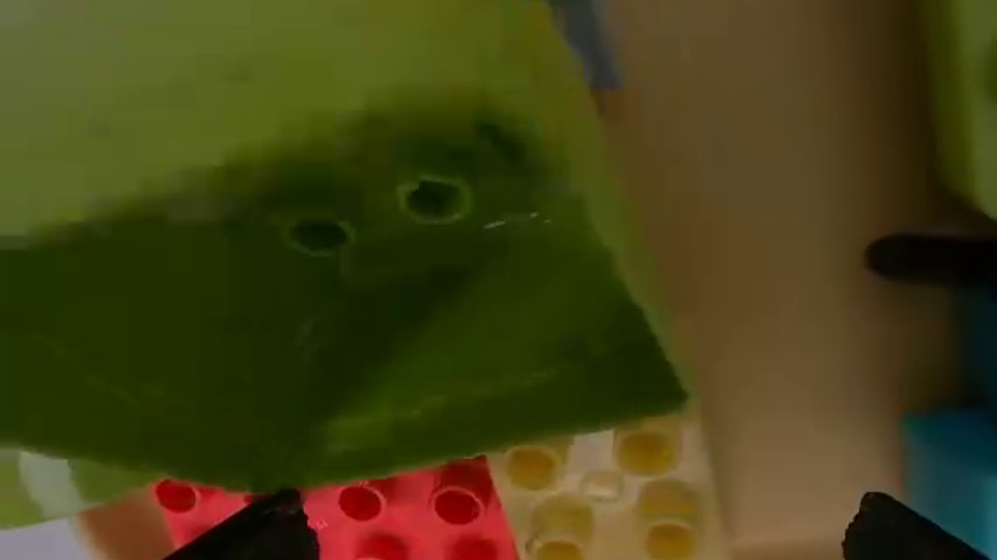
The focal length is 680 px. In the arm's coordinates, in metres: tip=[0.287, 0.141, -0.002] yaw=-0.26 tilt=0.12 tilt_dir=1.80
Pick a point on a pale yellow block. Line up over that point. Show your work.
Pale yellow block: pixel (610, 510)
Going straight down, the gripper lands at: (580, 490)
Error right in the image: about 0.004 m
Error up in the image: about -0.004 m
Image right, in the arm's axes = (cos(yaw), sin(yaw)) = (cos(-0.26), sin(-0.26)) = (0.966, -0.257)
Image up, in the arm's axes = (-sin(yaw), cos(yaw)) = (0.257, 0.966)
Move = error right * image right + error up * image up = 0.004 * (0.966, -0.257) + (-0.004) * (0.257, 0.966) = (0.003, -0.005) m
New position = tip + move = (0.287, 0.141) + (0.003, -0.005) = (0.290, 0.136) m
Length of the move = sqrt(0.003^2 + (-0.005)^2) = 0.006 m
Lined up before the move (within 0.02 m)? 0.006 < 0.02, so yes
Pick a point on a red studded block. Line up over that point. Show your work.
Red studded block: pixel (405, 522)
Going straight down, the gripper lands at: (580, 490)
Error right in the image: about -0.031 m
Error up in the image: about -0.013 m
Image right, in the arm's axes = (cos(yaw), sin(yaw)) = (cos(-0.26), sin(-0.26)) = (0.966, -0.257)
Image up, in the arm's axes = (-sin(yaw), cos(yaw)) = (0.257, 0.966)
Move = error right * image right + error up * image up = -0.031 * (0.966, -0.257) + (-0.013) * (0.257, 0.966) = (-0.033, -0.005) m
New position = tip + move = (0.287, 0.141) + (-0.033, -0.005) = (0.254, 0.136) m
Length of the move = sqrt((-0.033)^2 + (-0.005)^2) = 0.033 m
Lined up before the move (within 0.02 m)? 0.033 >= 0.02, so no
